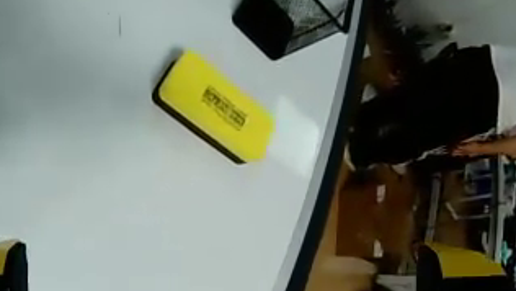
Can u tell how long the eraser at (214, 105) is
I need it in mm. ~112 mm
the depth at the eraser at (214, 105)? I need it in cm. ~28.9 cm
